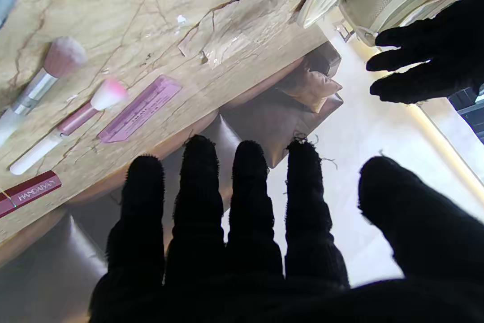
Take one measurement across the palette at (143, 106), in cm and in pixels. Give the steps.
Real span ≈ 12.3 cm
Edges: (104, 143), (174, 79)
Apparent span = √((174 - 104)² + (143 - 79)²) = 95 px
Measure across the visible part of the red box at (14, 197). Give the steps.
Real span ≈ 2.4 cm
Edges: (10, 188), (20, 207)
Apparent span = √((20 - 10)² + (207 - 188)²) = 21 px
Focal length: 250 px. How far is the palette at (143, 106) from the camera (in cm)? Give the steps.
Distance from the camera = focal length · real span / apparent span = 250 · 12.3 / 95 = 32.4 cm
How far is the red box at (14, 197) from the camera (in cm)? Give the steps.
Distance from the camera = focal length · real span / apparent span = 250 · 2.4 / 21 = 28.6 cm
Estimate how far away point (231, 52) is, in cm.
35.9
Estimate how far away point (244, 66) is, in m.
0.475
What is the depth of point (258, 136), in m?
0.687
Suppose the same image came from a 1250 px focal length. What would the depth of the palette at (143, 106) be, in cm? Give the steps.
Distance from the camera = focal length · real span / apparent span = 1250 · 12.3 / 95 = 161.8 cm
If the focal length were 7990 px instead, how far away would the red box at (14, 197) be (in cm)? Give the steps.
Distance from the camera = focal length · real span / apparent span = 7990 · 2.4 / 21 = 913.1 cm
